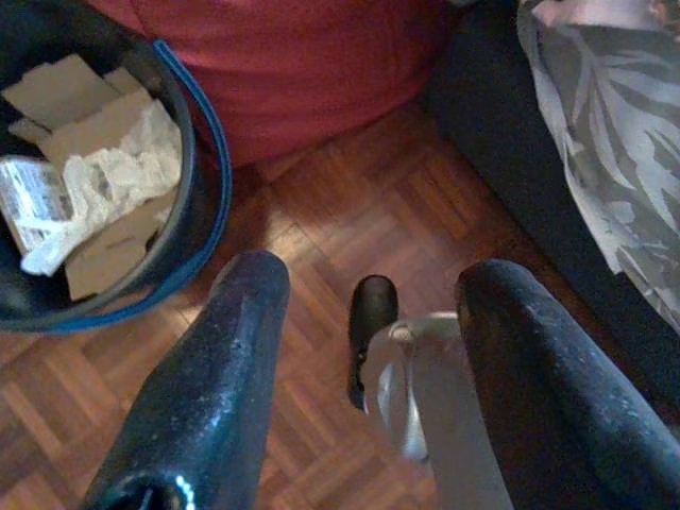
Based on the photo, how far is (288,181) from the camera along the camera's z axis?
655mm

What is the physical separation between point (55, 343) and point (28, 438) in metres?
0.140

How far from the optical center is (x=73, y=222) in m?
0.465

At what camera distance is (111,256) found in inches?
18.19

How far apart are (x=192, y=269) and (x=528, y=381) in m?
0.449

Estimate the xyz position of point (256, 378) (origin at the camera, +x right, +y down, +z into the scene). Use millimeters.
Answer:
(-13, 19, 65)

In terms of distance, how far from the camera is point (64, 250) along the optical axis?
463 mm

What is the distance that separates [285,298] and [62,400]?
0.695 m

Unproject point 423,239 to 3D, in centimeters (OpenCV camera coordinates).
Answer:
(12.9, -2.3, 65.4)

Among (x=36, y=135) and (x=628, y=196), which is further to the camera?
(x=36, y=135)

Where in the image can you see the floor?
[351,202]

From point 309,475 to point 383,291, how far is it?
29.2 cm

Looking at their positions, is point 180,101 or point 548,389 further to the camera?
point 180,101

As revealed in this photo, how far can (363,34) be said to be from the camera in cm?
47.3

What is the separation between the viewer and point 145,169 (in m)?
0.471

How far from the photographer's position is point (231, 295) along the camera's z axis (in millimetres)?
76

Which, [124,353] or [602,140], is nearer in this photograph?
[602,140]

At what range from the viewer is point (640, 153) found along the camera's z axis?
374 mm
